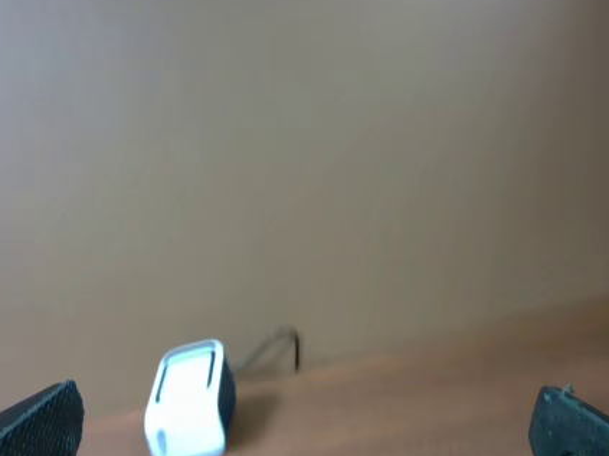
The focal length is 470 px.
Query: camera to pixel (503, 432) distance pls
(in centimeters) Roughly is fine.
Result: Approx. 42 cm
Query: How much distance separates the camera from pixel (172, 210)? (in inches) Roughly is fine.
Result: Approx. 25 in
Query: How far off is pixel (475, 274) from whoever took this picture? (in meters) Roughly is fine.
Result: Approx. 0.61 m
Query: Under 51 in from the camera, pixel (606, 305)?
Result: Yes
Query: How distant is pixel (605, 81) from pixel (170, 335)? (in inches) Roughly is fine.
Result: Approx. 26 in
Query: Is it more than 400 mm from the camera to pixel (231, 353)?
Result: Yes
